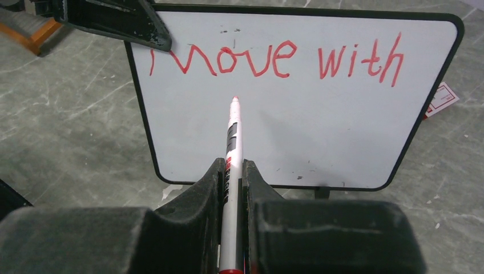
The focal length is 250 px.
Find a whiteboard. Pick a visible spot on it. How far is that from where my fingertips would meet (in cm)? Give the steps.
Where the fingertips would meet: at (236, 167), depth ≈ 14.9 cm
Whiteboard: at (331, 114), depth ≈ 26.0 cm
Forward = object depth − fingertip depth = 26.0 − 14.9 = 11.1 cm
Right of the fingertips ≈ 9.5 cm
Down from the fingertips ≈ -4.1 cm
Total distance = √(forward² + right² + down²) = √(11.1² + 9.5² + (-4.1)²) = 15.2 cm
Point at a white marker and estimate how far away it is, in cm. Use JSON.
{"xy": [232, 220], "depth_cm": 10.8}
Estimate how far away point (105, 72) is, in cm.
40.4
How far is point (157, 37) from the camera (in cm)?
21.8
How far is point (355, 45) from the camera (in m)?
0.221
